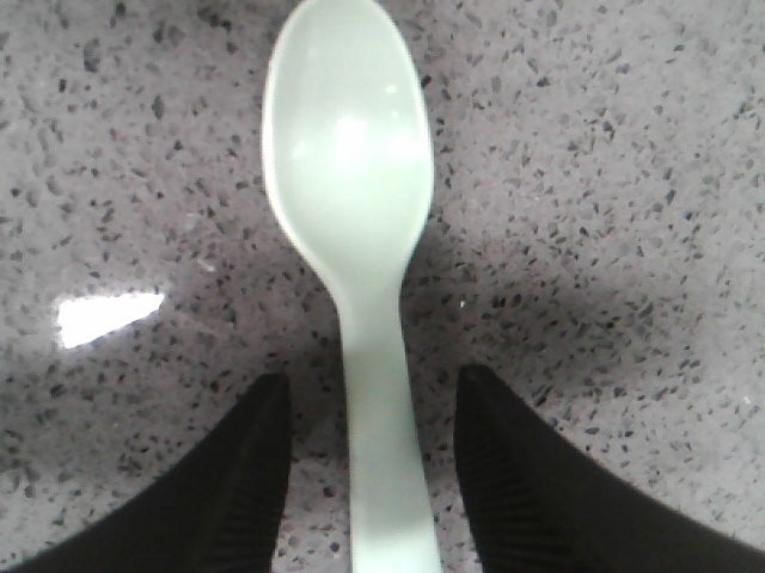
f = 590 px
From the fingertips, how far forward (along the gripper axis) is the spoon?
1.3 centimetres
What's the lateral misalignment of the spoon relative to the jaws?
0.4 centimetres left
I'm the arm. In my wrist camera, how far is the spoon above or below where I'm pointing?
5.3 centimetres up
